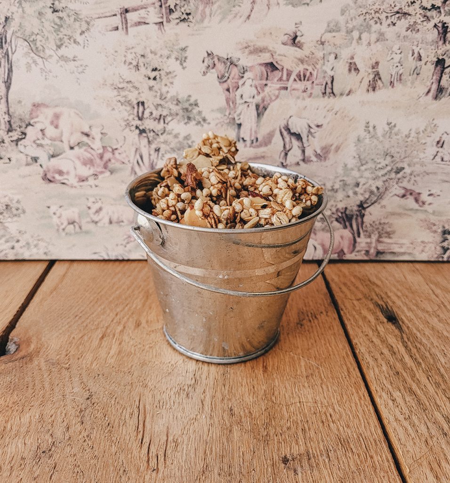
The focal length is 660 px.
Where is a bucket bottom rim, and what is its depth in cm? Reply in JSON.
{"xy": [217, 358], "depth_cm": 34.9}
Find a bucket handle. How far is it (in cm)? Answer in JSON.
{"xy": [235, 293], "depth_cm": 31.4}
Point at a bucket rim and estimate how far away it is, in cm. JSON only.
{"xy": [229, 229], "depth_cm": 29.8}
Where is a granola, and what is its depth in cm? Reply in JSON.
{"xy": [227, 190], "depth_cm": 34.1}
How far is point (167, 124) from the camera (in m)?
0.407
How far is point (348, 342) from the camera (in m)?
0.364
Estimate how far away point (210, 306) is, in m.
0.329
